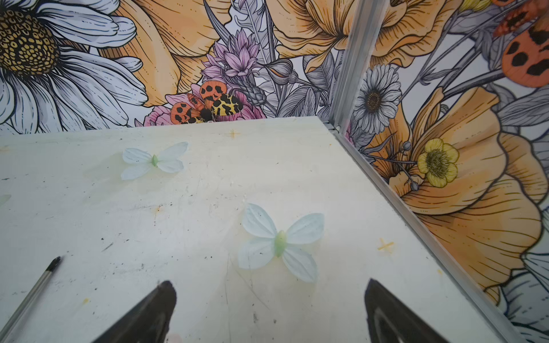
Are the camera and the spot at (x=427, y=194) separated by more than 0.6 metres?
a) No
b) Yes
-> a
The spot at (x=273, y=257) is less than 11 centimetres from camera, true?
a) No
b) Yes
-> a
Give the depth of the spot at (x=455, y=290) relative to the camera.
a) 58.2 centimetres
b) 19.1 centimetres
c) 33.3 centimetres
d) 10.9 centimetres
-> b
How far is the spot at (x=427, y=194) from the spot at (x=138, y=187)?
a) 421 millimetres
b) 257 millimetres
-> a
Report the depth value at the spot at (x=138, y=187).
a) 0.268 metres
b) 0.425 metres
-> a
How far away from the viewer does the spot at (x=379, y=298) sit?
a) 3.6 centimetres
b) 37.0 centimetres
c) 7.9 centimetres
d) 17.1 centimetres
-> c
